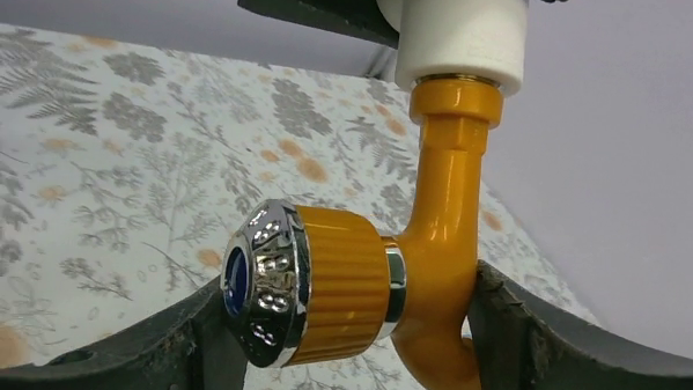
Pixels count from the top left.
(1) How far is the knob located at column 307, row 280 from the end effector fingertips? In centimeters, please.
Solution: 4.8 cm.
